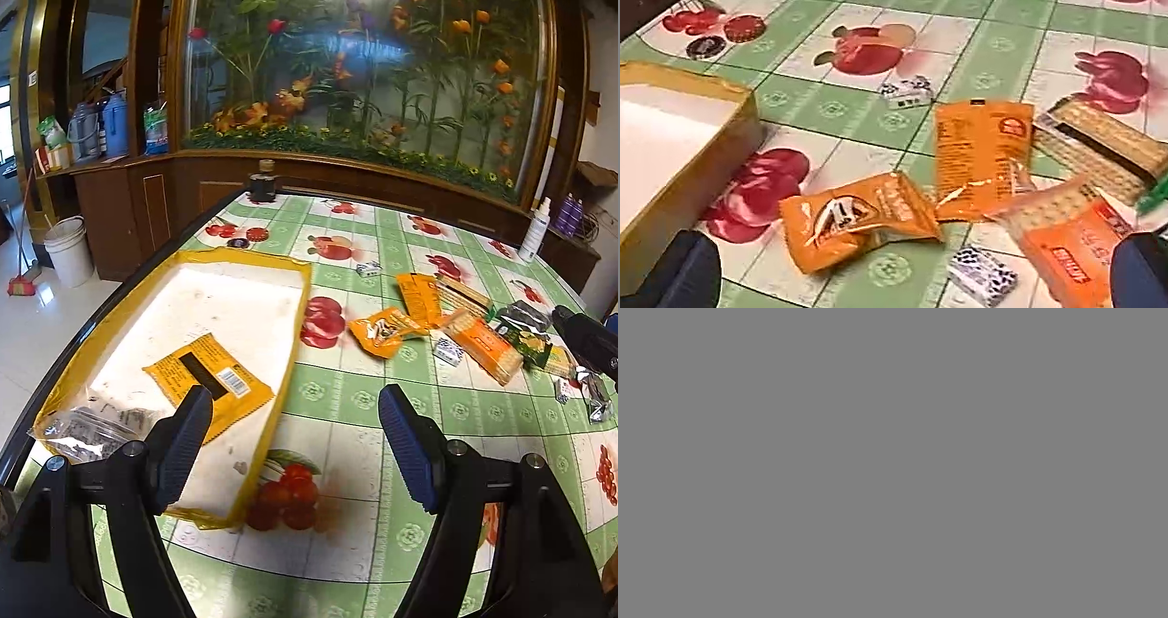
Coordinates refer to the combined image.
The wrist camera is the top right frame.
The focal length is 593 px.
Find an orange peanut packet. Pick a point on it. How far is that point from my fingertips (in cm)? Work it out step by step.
Where the fingertips would meet: at (917, 242), depth ≈ 12.9 cm
Orange peanut packet: at (857, 221), depth ≈ 31.0 cm
Forward = object depth − fingertip depth = 31.0 − 12.9 = 18.1 cm
Right of the fingertips ≈ -3.0 cm
Down from the fingertips ≈ 3.9 cm
Straight-line distance = √(forward² + right² + down²) = √(18.1² + (-3.0)² + 3.9²) = 18.8 cm
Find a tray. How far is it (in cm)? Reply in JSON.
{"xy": [665, 86], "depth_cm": 41.4}
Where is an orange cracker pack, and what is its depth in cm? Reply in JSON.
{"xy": [1075, 264], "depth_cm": 27.7}
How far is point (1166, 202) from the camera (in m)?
0.337
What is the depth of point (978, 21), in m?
0.540
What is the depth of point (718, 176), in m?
0.353
